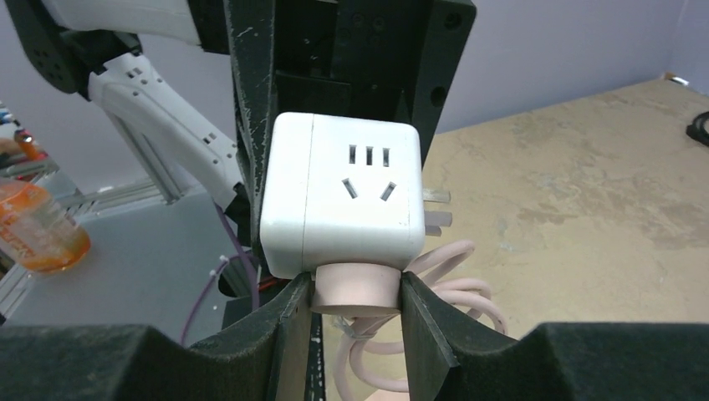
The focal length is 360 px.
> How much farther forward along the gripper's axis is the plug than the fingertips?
Roughly 0.01 m.
